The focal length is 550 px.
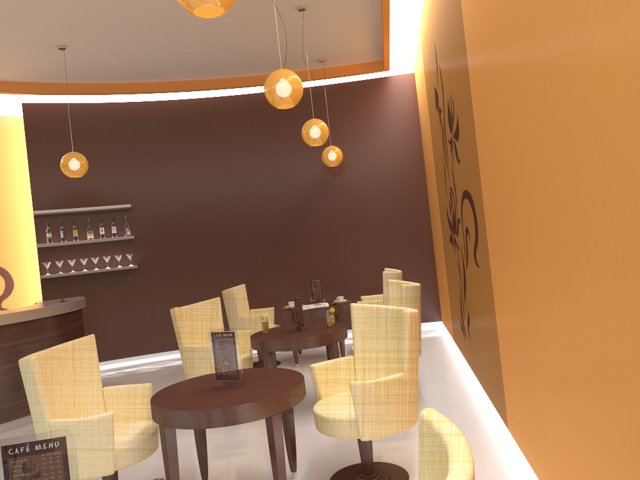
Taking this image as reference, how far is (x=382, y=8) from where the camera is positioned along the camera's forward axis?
19.6 ft

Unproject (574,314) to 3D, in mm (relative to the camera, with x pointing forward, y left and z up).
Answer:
(1991, -915, -266)

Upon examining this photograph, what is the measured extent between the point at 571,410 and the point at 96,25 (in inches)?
229

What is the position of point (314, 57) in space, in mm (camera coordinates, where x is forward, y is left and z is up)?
(7674, 74, 2522)

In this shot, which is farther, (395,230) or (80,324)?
(395,230)

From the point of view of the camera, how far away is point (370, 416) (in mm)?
2988

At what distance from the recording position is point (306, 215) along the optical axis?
836 centimetres

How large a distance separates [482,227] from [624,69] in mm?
2397

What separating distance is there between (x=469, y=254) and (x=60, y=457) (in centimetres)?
359

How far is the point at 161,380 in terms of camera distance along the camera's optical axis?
262 inches

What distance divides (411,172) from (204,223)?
10.4ft

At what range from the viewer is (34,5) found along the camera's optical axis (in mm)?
5305

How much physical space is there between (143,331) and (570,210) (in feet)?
23.6

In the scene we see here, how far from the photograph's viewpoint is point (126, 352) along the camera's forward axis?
7.98 m

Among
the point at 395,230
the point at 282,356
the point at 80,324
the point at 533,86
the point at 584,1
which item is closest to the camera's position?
the point at 584,1

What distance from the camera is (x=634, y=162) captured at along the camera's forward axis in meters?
1.39

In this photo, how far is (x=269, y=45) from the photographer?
7038 millimetres

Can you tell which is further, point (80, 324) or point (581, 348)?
point (80, 324)

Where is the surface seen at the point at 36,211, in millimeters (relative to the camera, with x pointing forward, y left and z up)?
(7393, 3781, 379)

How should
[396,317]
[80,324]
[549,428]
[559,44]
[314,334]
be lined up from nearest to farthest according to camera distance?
[559,44] < [549,428] < [396,317] < [314,334] < [80,324]

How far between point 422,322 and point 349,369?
4783 millimetres

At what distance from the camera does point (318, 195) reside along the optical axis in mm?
8348

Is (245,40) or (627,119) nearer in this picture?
(627,119)
